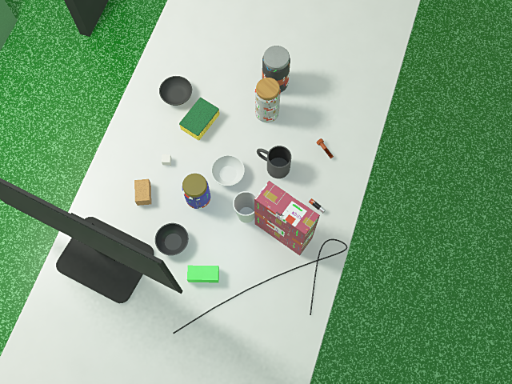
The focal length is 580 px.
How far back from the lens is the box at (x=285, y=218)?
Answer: 1.36 m.
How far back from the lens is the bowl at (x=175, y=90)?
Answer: 1.70 m.
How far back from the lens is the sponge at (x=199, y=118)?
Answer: 1.64 m.
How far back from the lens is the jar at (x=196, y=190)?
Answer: 1.49 m.
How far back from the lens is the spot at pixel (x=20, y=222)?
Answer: 2.40 m.
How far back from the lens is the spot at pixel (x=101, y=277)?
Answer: 1.51 m.
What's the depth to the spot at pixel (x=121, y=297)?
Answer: 1.49 m.
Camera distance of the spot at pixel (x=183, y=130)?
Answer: 1.66 m.
